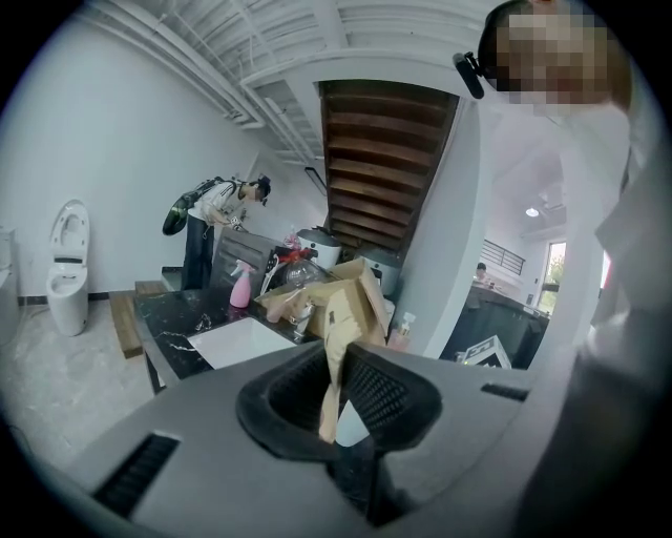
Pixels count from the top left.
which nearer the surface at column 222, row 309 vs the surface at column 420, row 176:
the surface at column 222, row 309
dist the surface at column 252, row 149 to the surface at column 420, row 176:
8.4ft
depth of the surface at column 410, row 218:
6.9ft
